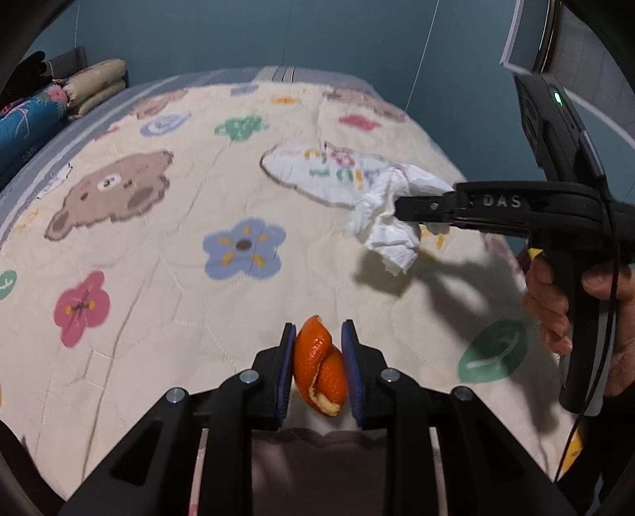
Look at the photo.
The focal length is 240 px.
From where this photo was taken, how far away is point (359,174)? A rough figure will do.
12 inches
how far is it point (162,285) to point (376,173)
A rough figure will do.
11 inches
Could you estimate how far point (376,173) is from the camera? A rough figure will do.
12 inches
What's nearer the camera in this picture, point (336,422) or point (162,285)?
point (336,422)
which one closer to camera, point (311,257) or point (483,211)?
point (483,211)
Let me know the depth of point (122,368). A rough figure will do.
5 inches
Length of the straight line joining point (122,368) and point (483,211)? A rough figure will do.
10 inches
